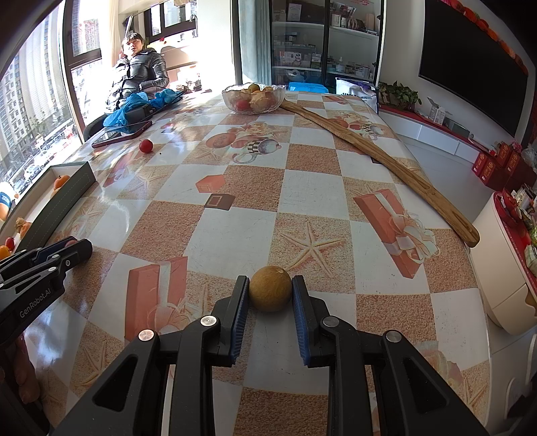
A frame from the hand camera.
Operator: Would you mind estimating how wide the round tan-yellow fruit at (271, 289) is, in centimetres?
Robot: 2.3
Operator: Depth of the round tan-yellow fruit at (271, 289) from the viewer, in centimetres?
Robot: 10.3
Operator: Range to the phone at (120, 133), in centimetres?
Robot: 33.3
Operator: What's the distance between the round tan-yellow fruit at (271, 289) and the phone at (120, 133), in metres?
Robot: 0.472
